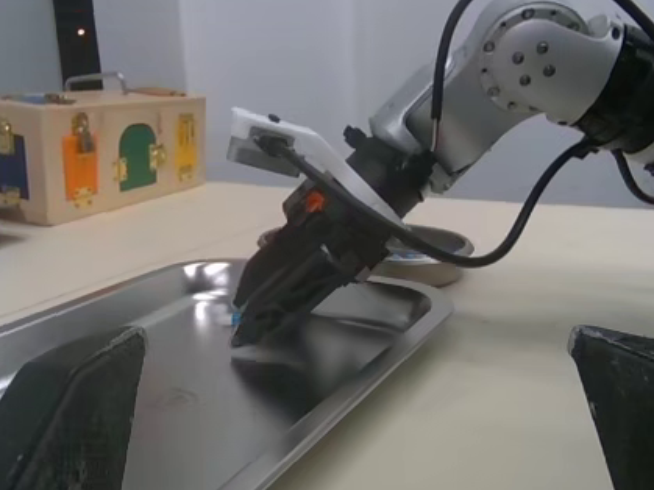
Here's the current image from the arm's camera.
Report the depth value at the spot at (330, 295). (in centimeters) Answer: 38.5 cm
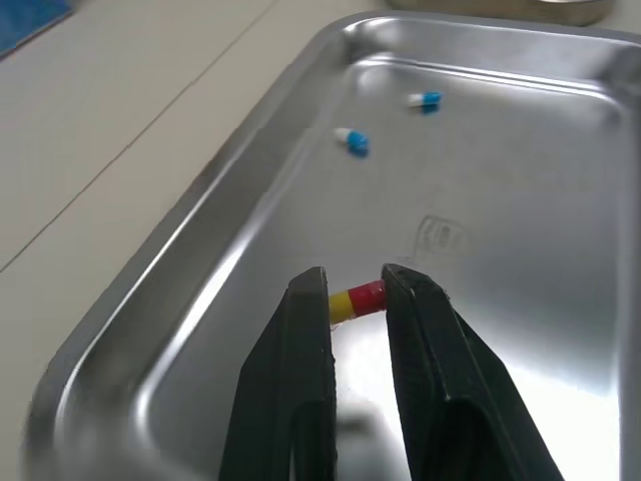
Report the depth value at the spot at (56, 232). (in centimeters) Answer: 20.8 cm
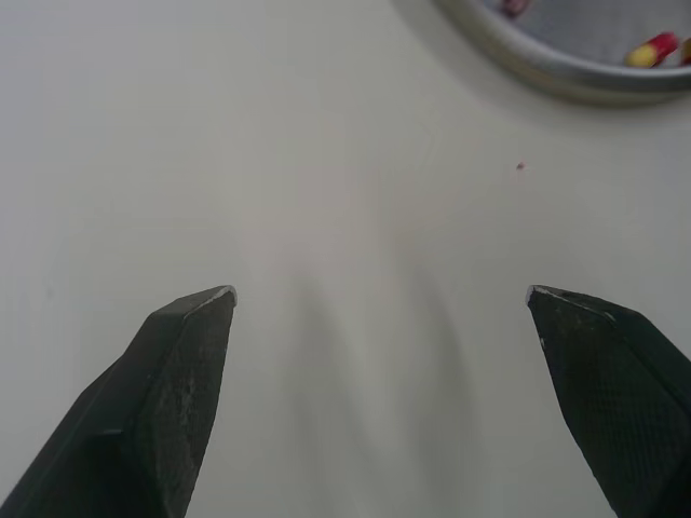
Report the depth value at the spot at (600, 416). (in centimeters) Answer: 7.4 cm
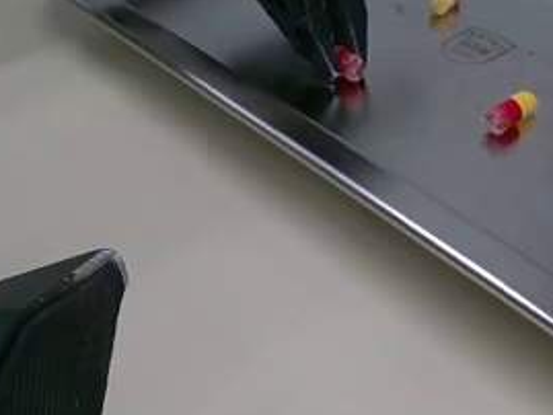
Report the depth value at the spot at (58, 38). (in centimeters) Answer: 31.1 cm
